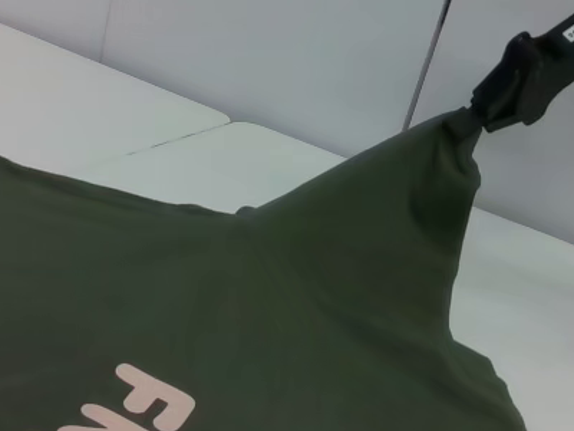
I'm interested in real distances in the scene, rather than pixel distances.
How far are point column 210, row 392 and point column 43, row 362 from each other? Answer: about 8.8 centimetres
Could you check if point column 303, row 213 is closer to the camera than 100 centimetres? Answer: yes
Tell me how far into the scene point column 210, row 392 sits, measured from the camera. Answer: about 46.1 centimetres
